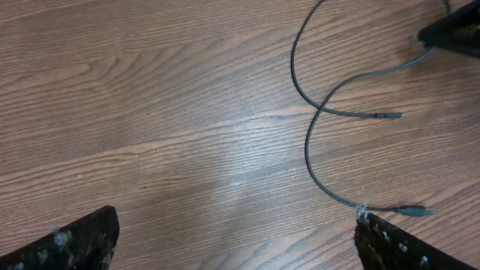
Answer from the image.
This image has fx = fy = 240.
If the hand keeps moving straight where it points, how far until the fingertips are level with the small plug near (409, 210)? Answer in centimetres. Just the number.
17.6
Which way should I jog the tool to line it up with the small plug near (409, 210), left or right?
right
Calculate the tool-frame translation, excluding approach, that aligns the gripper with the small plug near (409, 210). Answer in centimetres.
22.6 to the right, 16.0 down
